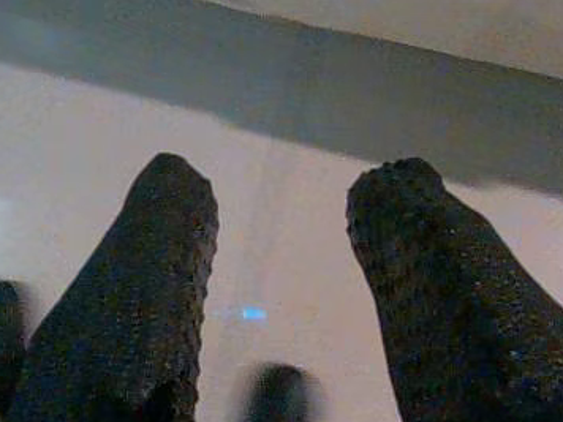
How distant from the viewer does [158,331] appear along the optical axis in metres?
0.064

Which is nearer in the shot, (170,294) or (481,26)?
(170,294)

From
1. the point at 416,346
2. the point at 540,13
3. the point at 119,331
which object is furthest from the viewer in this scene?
the point at 540,13

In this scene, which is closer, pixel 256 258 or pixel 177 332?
pixel 177 332

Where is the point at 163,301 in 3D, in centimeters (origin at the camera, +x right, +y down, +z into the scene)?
(-1.2, 0.9, 6.6)

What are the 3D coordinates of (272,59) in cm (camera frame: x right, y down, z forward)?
(-1.0, -15.5, 63.9)

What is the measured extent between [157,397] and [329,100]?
23.21 inches

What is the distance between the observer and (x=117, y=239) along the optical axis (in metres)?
0.075

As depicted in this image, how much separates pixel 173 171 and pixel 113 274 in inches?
1.06

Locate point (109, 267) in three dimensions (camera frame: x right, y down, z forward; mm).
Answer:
(-19, 6, 70)

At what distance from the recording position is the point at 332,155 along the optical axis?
0.631m

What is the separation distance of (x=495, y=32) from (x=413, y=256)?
49.8 centimetres

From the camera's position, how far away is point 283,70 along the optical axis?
63.8cm

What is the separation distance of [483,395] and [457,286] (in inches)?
0.45

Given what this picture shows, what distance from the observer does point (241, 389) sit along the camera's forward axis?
2.035 feet

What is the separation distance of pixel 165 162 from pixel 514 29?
483 mm

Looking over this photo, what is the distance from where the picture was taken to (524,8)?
464mm

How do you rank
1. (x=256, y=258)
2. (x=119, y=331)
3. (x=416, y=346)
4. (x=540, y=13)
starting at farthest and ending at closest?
(x=256, y=258)
(x=540, y=13)
(x=416, y=346)
(x=119, y=331)

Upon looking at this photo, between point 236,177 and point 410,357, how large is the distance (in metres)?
0.557

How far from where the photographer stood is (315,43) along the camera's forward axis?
0.637 meters

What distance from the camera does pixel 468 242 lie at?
0.076m

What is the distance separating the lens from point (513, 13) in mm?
480
